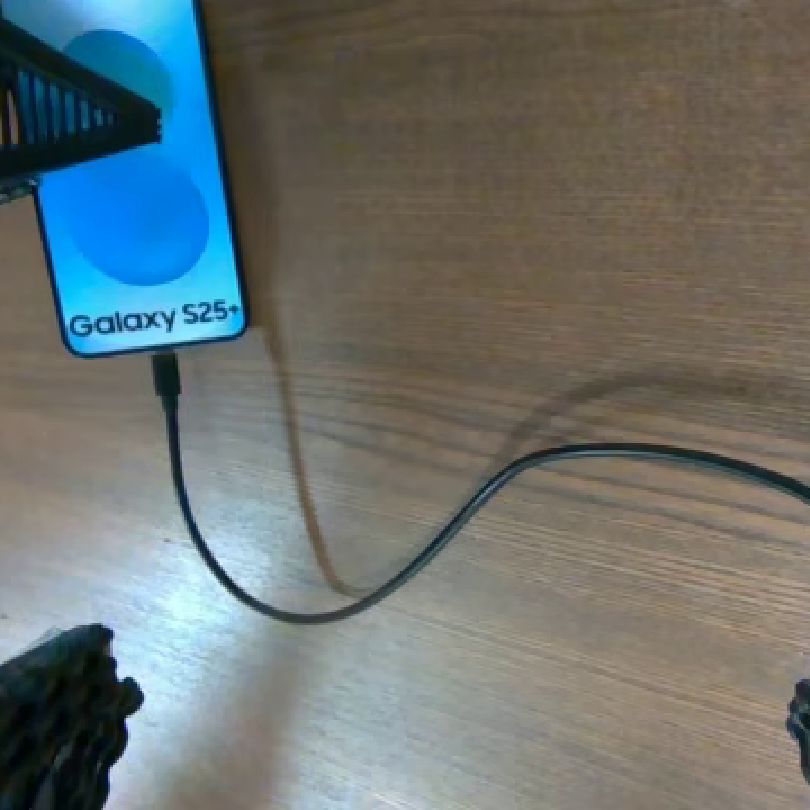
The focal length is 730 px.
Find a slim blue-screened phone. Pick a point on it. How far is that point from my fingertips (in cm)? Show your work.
Where the fingertips would meet: at (471, 671), depth ≈ 9.5 cm
Slim blue-screened phone: at (142, 248), depth ≈ 30.9 cm
Ahead = object depth - fingertip depth = 30.9 - 9.5 = 21.4 cm
Right of the fingertips ≈ -14.0 cm
Down from the fingertips ≈ -10.0 cm
Distance = √(ahead² + right² + down²) = √(21.4² + (-14.0)² + (-10.0)²) = 27.5 cm
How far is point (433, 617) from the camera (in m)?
0.317
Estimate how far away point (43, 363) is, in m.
0.413
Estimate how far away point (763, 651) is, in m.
0.253
